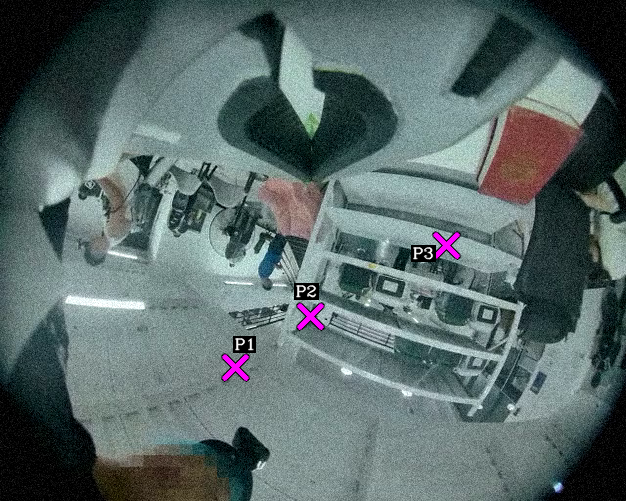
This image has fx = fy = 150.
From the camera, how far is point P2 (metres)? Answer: 1.87 m.
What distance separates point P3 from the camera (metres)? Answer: 1.06 m.
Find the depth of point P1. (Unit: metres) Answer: 1.55 m.
